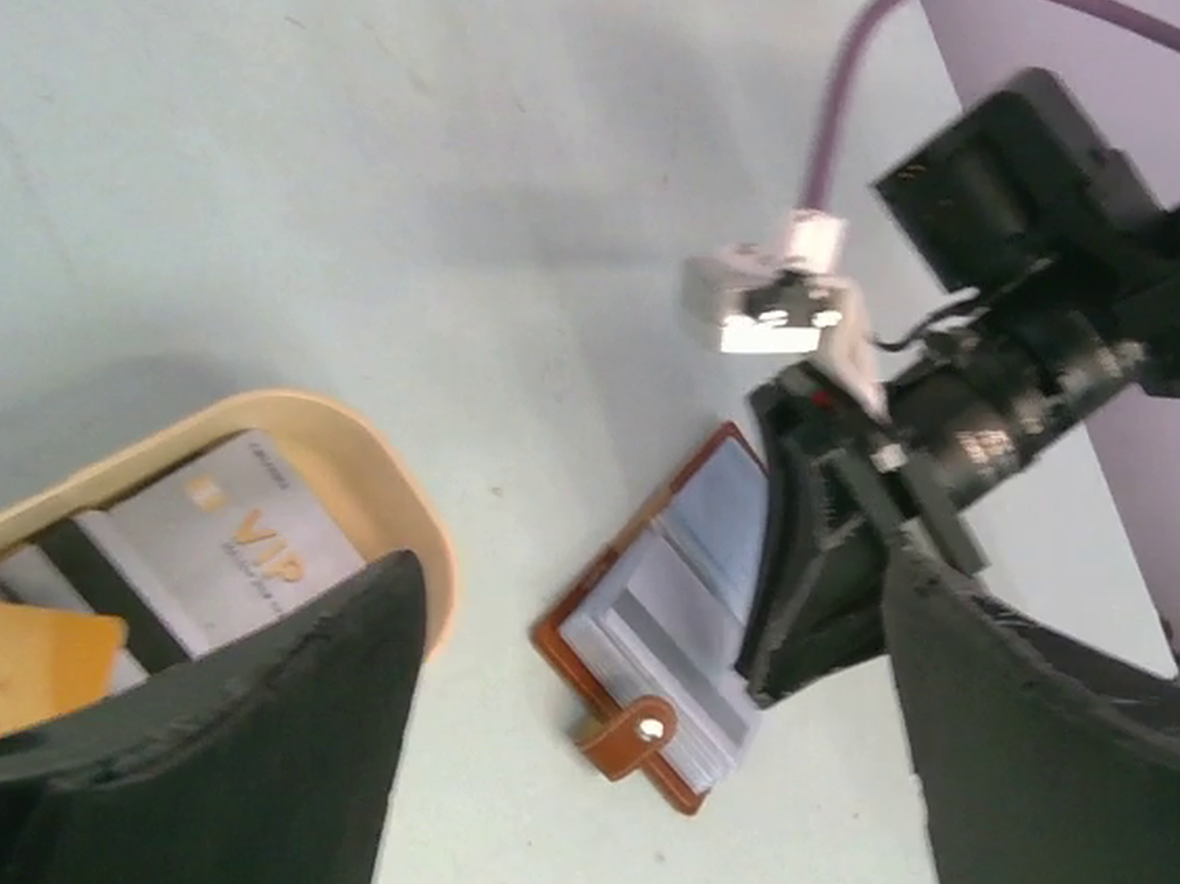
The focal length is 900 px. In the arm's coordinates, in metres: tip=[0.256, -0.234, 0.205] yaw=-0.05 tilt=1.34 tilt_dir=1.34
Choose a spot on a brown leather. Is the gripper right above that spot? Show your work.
Brown leather: pixel (630, 734)
Going straight down, the gripper lands at: (294, 706)
Error right in the picture ≈ 0.119 m
Error up in the picture ≈ -0.004 m
Picture right, in the arm's axes = (cos(yaw), sin(yaw)) = (cos(-0.05), sin(-0.05)) = (0.999, -0.050)
Picture up, in the arm's axes = (-sin(yaw), cos(yaw)) = (0.050, 0.999)
Move = error right × picture right + error up × picture up = 0.119 × (0.999, -0.050) + (-0.004) × (0.050, 0.999) = (0.119, -0.010) m
Goal = tip + move = (0.256, -0.234) + (0.119, -0.010) = (0.375, -0.244) m
Distance to move = √(0.119² + (-0.010)²) = 0.119 m
Lined up (within 0.02 m)? 0.119 ≥ 0.02, so no
